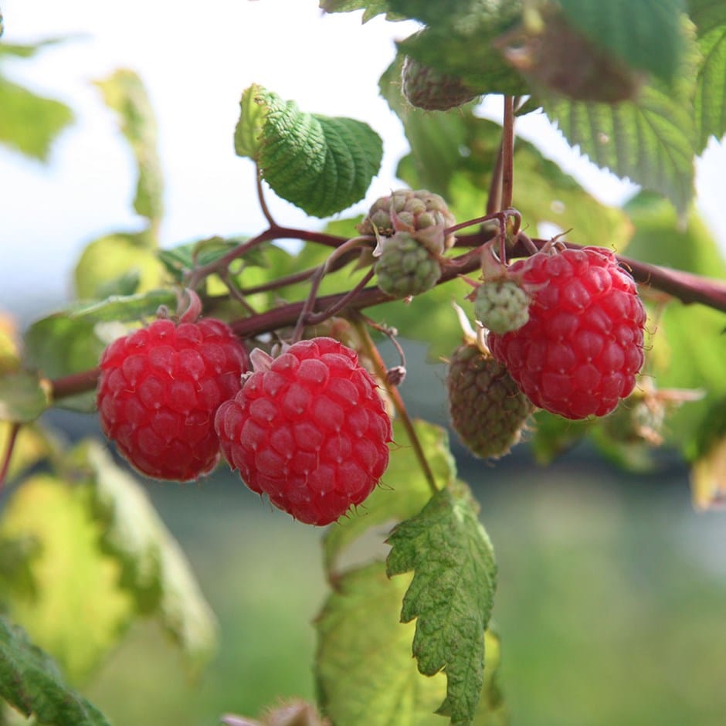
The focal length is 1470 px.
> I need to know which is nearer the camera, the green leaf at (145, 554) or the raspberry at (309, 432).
the raspberry
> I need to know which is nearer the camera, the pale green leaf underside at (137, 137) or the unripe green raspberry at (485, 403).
the unripe green raspberry
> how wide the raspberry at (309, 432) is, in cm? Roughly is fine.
~2 centimeters
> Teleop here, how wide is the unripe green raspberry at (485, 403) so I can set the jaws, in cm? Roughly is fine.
~1 centimeter
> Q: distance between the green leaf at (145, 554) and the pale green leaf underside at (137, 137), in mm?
~71 millimeters
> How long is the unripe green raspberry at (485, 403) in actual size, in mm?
~14 millimeters
